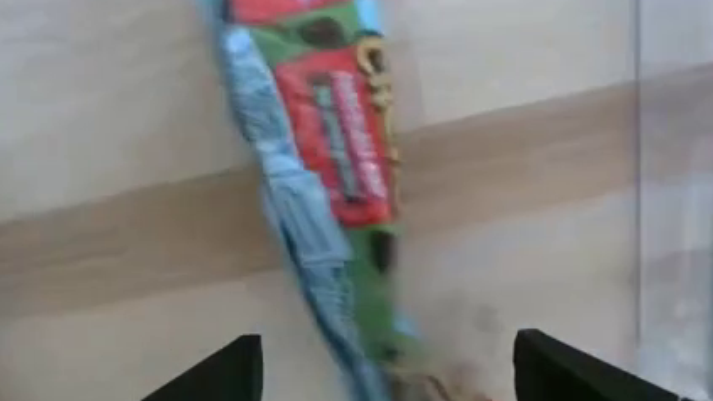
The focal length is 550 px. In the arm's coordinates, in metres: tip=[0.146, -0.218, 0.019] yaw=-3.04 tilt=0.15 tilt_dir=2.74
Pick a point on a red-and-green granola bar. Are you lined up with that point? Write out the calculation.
Red-and-green granola bar: pixel (322, 164)
Spot straight below the gripper: (376, 324)
Gap right in the image ≈ -0.011 m
Gap up in the image ≈ 0.034 m
Image right, in the arm's axes = (cos(yaw), sin(yaw)) = (cos(-3.04), sin(-3.04)) = (-0.995, -0.101)
Image up, in the arm's axes = (-sin(yaw), cos(yaw)) = (0.101, -0.995)
Move = gap right × image right + gap up × image up = -0.011 × (-0.995, -0.101) + 0.034 × (0.101, -0.995) = (0.014, -0.033) m
Goal = tip + move = (0.146, -0.218) + (0.014, -0.033) = (0.160, -0.251) m
Length of the move = √(0.014² + (-0.033)²) = 0.036 m
Lined up (within 0.02 m)? 0.036 ≥ 0.02, so no
